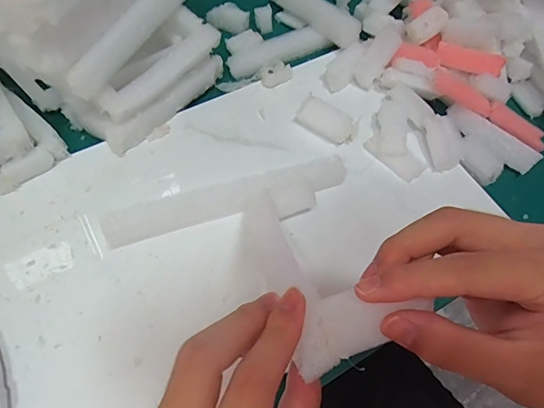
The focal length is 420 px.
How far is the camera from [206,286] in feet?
1.26

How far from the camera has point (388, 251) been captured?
19.4 cm

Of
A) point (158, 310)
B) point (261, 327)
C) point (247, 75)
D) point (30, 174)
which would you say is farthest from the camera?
point (247, 75)

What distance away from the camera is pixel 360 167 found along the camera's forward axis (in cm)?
45.4

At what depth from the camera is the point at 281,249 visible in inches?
15.36

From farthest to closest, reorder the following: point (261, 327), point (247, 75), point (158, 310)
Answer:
point (247, 75), point (158, 310), point (261, 327)

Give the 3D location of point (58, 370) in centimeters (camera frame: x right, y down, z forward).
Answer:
(-17.6, 13.8, 34.6)

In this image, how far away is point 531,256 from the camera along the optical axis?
17.3cm

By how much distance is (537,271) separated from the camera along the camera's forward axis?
17.0 cm

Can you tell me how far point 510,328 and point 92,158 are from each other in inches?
15.77

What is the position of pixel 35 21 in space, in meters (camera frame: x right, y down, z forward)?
(-0.182, -0.141, 0.323)

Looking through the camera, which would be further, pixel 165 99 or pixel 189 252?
pixel 165 99

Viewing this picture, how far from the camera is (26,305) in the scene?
368 mm

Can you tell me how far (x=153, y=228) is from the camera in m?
0.41

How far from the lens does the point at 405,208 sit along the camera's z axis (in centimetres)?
43.4

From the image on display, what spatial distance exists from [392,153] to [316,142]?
83 mm

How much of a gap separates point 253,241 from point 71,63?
0.738 feet

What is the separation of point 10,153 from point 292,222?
0.28 meters

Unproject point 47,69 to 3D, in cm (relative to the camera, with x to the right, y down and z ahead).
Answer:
(-19.1, -11.4, 35.7)

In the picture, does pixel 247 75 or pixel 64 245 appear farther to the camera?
pixel 247 75

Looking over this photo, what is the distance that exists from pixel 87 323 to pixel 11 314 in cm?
6.6

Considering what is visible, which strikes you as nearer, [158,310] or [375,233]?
[158,310]

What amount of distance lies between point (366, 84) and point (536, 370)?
387 mm
